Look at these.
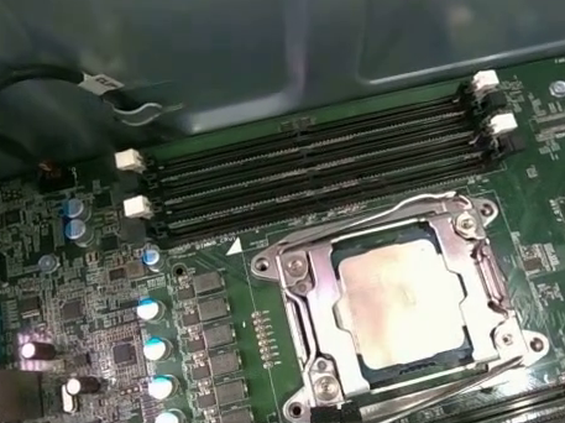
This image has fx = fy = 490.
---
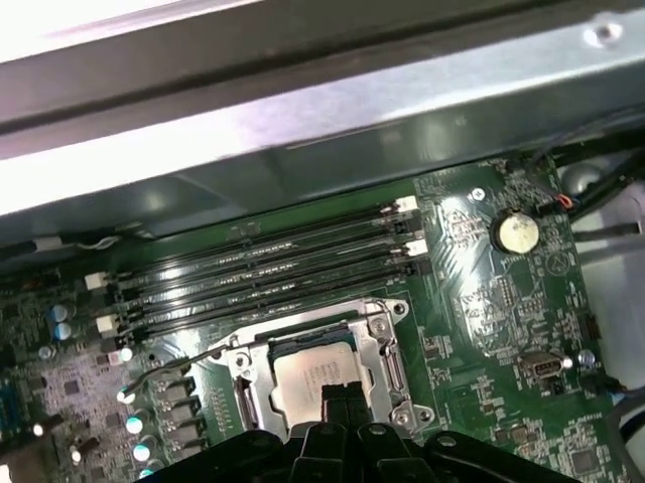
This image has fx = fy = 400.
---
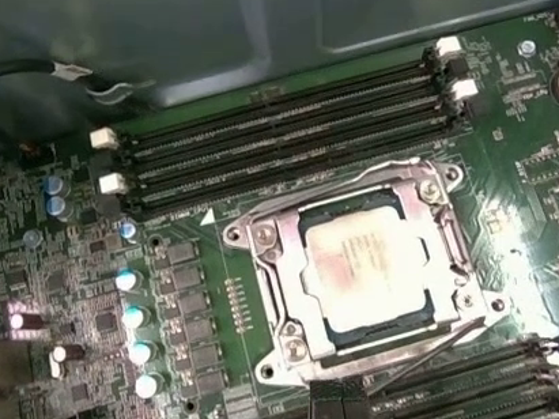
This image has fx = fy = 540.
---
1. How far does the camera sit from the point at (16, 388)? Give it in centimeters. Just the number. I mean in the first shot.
16.7
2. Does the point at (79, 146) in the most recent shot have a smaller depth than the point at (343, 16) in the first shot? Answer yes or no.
no
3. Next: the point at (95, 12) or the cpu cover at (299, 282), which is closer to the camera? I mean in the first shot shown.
point at (95, 12)
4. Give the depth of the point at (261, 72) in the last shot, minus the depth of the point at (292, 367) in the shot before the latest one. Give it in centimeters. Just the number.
4.2
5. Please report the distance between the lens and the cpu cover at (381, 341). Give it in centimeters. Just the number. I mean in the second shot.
19.6
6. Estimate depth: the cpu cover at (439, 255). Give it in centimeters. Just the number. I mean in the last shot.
21.0
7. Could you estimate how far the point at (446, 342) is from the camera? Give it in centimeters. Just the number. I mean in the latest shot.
20.7
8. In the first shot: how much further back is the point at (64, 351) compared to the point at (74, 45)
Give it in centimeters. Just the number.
2.8
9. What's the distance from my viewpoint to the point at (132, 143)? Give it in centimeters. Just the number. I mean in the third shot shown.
23.0
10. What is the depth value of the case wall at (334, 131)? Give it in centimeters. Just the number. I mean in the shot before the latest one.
5.2
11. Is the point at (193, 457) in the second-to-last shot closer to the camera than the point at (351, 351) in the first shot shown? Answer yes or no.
yes
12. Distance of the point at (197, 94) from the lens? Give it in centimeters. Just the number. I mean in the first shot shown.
19.7
